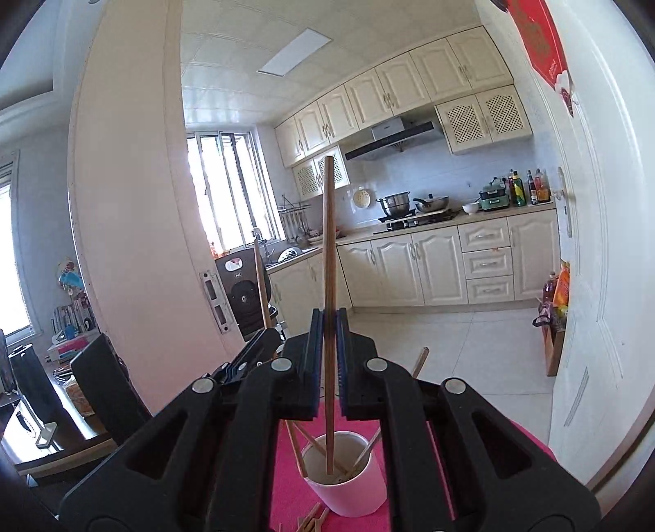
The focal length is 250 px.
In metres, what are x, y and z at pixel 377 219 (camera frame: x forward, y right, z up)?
(2.716, 0.528, 0.357)

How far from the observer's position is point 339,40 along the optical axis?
4.577 feet

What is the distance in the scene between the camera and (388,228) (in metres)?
2.269

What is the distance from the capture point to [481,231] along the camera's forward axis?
63.69 inches

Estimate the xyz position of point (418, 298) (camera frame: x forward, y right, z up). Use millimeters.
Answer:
(2131, 796, -420)

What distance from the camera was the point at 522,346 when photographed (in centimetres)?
114.8

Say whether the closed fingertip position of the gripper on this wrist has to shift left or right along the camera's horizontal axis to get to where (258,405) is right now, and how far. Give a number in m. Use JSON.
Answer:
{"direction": "left", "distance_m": 0.021}

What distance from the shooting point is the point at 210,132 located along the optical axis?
7.643 ft

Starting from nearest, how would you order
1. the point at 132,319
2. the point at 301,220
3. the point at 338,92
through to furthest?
the point at 132,319, the point at 338,92, the point at 301,220

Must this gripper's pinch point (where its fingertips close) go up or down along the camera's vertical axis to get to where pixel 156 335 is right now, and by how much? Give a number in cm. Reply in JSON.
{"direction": "down", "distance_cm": 12.4}

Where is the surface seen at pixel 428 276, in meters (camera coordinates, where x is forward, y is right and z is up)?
(2.002, 0.839, -0.210)

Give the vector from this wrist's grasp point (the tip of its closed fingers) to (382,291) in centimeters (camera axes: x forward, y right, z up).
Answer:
(221.0, 50.7, -33.6)

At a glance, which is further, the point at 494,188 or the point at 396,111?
the point at 396,111

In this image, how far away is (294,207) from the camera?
2.938 meters

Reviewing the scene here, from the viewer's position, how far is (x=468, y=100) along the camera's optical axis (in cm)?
154.1

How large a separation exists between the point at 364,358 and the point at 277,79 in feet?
7.691

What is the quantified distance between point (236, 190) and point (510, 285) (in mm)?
2762

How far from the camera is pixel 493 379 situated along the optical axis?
3.391 feet

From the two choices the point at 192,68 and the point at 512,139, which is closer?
the point at 192,68

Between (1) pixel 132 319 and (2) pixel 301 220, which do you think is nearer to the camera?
(1) pixel 132 319

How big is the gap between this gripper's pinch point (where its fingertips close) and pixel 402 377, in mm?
62

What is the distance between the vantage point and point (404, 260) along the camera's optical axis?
2106mm

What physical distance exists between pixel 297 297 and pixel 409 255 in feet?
3.286

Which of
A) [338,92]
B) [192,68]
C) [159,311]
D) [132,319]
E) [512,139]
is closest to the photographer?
[132,319]

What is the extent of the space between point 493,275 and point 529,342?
62.7cm

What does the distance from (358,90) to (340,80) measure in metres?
0.237

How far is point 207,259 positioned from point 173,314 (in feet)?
0.459
